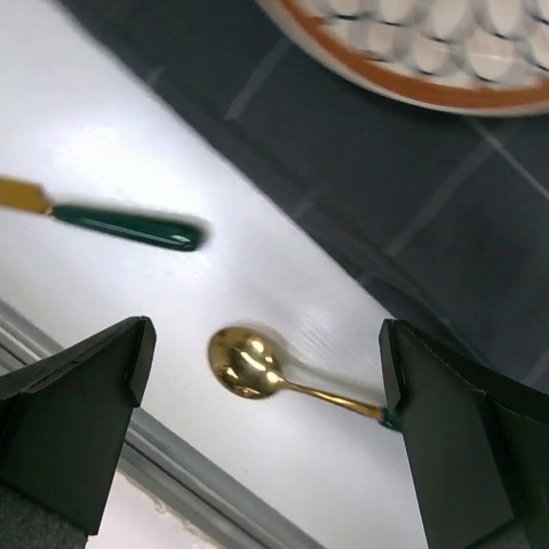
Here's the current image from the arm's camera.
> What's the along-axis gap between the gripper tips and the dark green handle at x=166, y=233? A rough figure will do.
Around 0.08 metres
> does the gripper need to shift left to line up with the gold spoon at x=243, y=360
Yep
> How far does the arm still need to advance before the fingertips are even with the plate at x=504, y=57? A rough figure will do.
Around 0.09 metres
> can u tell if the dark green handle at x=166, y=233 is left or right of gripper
Left
